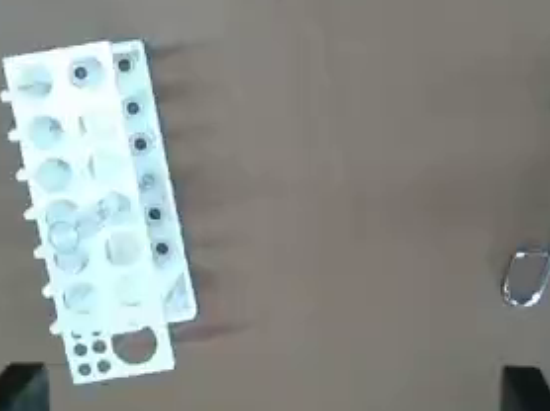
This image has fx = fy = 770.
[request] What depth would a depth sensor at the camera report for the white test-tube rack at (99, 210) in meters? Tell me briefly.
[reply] I'd estimate 0.508 meters.
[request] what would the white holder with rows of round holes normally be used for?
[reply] It's normally used to hold test tubes or similar tubes upright.
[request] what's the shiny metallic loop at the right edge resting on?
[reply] The shiny loop is resting on the plain brown surface.
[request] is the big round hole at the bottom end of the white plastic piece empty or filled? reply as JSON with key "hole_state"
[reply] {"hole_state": "empty"}
